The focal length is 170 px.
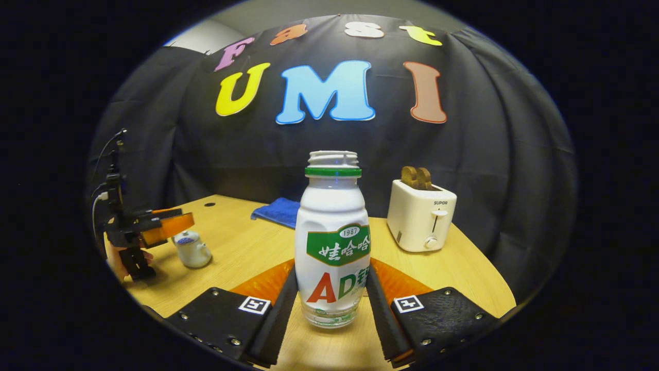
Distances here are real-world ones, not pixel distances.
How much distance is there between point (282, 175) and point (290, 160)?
7.9cm

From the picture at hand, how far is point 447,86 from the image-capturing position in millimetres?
393

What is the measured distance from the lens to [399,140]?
1.602 feet

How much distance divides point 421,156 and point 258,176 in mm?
624

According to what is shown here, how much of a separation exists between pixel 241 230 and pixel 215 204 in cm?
29.5

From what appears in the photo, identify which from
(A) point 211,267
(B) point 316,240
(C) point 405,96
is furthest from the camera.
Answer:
(C) point 405,96

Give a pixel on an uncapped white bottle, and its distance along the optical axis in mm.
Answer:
[333,232], 93 mm

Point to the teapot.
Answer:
(191, 249)

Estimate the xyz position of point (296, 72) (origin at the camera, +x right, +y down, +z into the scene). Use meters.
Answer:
(-0.130, -0.511, 0.471)

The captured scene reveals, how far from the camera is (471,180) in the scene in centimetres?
45.2

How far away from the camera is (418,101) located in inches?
17.25

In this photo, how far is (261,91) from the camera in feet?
1.70

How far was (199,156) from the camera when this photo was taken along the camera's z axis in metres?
0.60

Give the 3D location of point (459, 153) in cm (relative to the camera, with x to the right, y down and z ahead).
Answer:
(47.4, -15.0, 45.7)

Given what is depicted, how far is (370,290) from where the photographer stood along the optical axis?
10.0cm

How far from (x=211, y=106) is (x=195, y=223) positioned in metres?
0.65

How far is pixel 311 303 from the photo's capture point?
0.11 meters

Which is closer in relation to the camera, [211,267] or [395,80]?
[211,267]

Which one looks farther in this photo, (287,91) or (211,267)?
(287,91)
